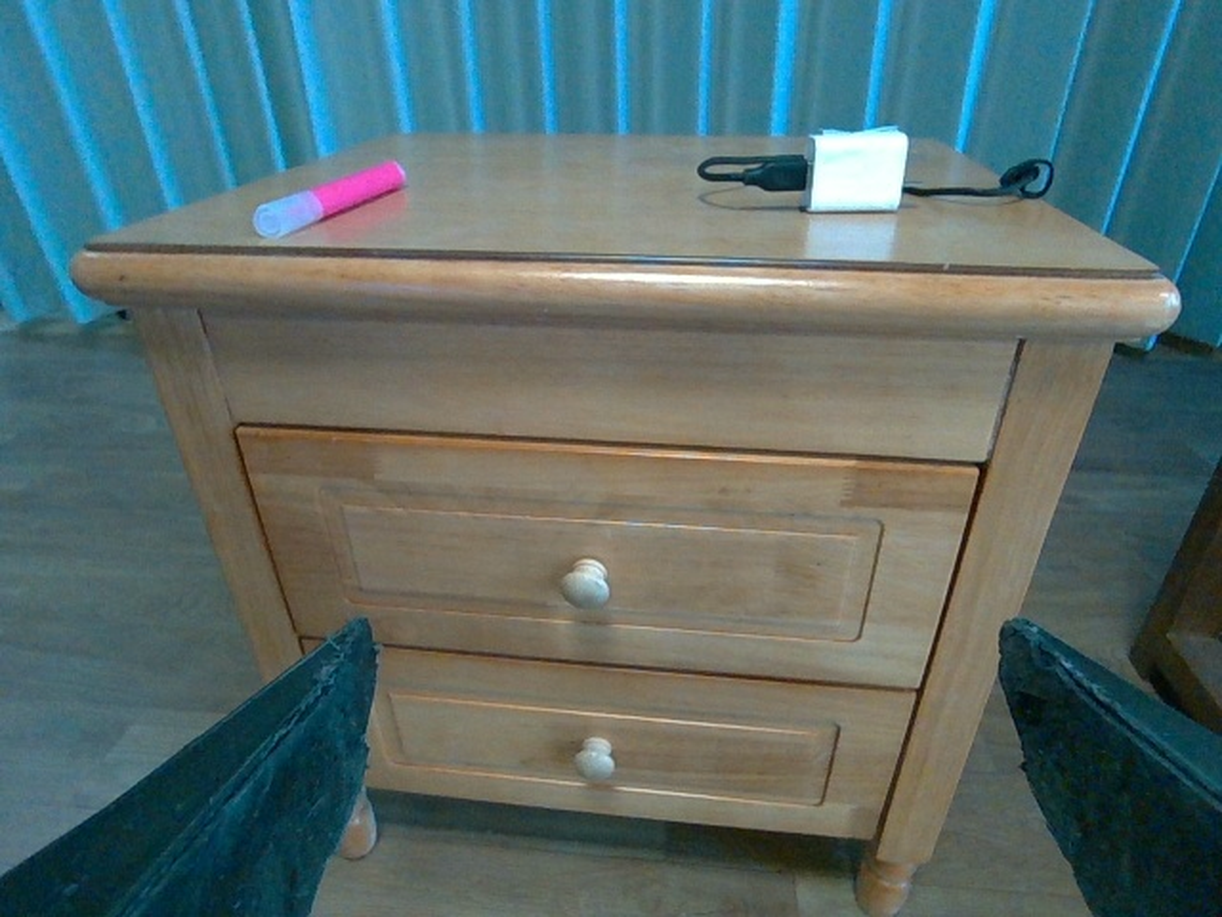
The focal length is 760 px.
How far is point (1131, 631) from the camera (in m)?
0.829
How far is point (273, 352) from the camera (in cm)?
36.2
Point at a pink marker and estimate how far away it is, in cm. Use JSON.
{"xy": [277, 218], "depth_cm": 34.7}
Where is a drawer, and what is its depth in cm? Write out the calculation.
Pixel: (745, 564)
Edges: (267, 536), (949, 578)
Size in pixels = √((949 − 267)² + (578 − 536)²) = 683 px
Actual size ≈ 36.6 cm
Depth = focal length × actual size / size in pixels = 760 × 36.6 / 683 = 40.7 cm
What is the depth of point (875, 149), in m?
0.359
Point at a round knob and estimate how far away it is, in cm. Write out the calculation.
Pixel: (587, 591)
Edges: (570, 603), (606, 568)
Size in pixels = √((606 − 570)² + (603 − 568)²) = 50 px
Actual size ≈ 2.6 cm
Depth = focal length × actual size / size in pixels = 760 × 2.6 / 50 = 39.5 cm
